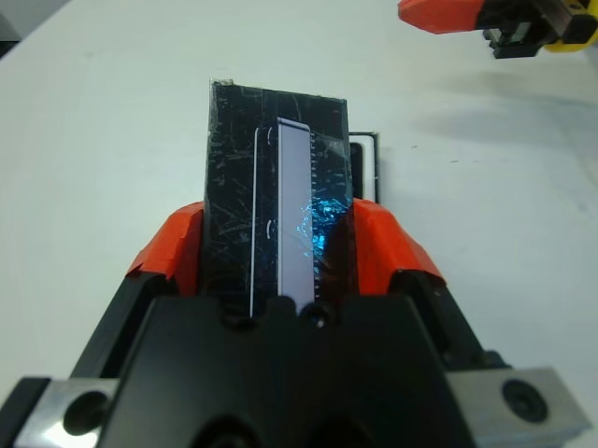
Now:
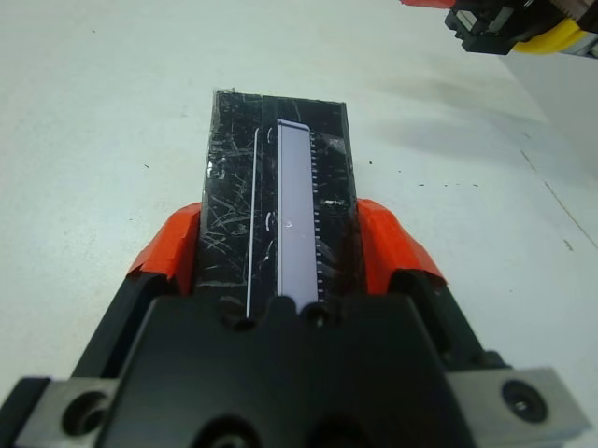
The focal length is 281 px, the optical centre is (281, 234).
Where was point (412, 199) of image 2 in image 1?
[453, 175]
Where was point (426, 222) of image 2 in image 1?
[461, 192]
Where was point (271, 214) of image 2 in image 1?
moved
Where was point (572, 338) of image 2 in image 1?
[575, 279]
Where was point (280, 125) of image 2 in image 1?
moved
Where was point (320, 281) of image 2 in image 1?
moved
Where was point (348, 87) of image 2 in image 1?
[413, 86]
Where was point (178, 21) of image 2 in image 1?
[282, 52]
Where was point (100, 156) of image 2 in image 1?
hidden
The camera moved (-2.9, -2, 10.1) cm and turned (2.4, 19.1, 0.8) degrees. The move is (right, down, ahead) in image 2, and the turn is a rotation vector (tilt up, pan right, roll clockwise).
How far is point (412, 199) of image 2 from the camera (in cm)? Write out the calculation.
Same point in image 1: (453, 175)
Lens distortion: small
Without the rotation = (453, 175) rotated by (-2.4, -19.1, -0.8) degrees = (341, 192)
Shift in x = 341 - 412 = -71 px
Pixels from centre = 341 - 281 = 60 px
Depth = (focal length · move right - pixels from centre · move ahead) / shift = (281 · (-2.9) - 60 · 10.1) / (-71) = (-814.9 - 606) / (-71) = -1420.9 / (-71) = 20.0 cm
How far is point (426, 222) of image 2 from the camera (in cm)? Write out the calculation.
Same point in image 1: (461, 192)
Lens distortion: small
Without the rotation = (461, 192) rotated by (-2.4, -19.1, -0.8) degrees = (348, 207)
Shift in x = 348 - 426 = -78 px
Pixels from centre = 348 - 281 = 67 px
Depth = (focal length · move right - pixels from centre · move ahead) / shift = (281 · (-2.9) - 67 · 10.1) / (-78) = (-814.9 - 676.7) / (-78) = -1491.6 / (-78) = 19.1 cm
